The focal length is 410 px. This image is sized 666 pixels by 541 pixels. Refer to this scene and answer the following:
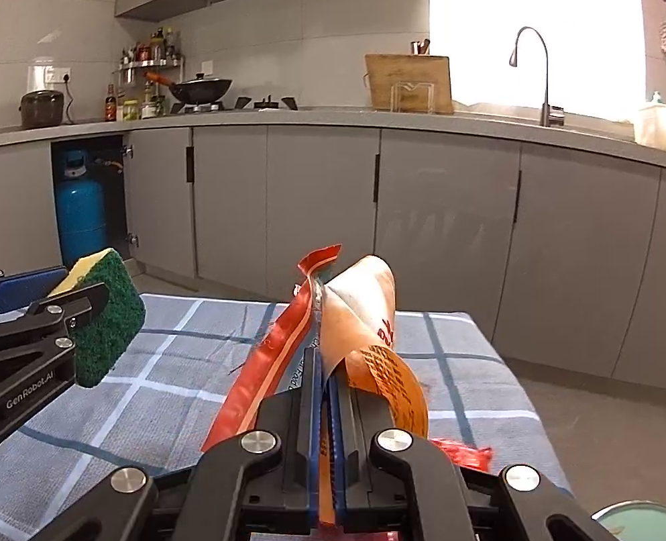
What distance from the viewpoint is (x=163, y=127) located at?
1613 millimetres

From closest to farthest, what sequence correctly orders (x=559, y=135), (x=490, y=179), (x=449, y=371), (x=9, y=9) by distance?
(x=449, y=371), (x=559, y=135), (x=490, y=179), (x=9, y=9)

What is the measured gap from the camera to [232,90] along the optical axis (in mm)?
2057

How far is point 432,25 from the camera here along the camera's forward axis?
1509 mm

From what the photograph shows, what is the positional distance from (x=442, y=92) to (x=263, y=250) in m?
0.929

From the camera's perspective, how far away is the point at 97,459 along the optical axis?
0.885 feet

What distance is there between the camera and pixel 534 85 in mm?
1340

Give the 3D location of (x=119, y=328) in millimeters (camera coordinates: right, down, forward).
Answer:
(-119, 33, 208)

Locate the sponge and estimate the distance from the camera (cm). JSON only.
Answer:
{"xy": [100, 318], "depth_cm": 19.4}

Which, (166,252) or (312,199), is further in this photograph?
(166,252)

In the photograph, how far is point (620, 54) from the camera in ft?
3.881

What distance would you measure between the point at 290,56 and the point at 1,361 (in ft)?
6.760

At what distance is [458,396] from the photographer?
1.268ft

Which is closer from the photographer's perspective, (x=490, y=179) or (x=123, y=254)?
(x=490, y=179)

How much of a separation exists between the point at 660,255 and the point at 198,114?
1679 millimetres

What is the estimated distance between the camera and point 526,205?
1.062m

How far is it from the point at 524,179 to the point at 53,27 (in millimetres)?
2374

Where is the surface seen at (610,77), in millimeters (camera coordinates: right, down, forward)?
(1109, -747, 1235)
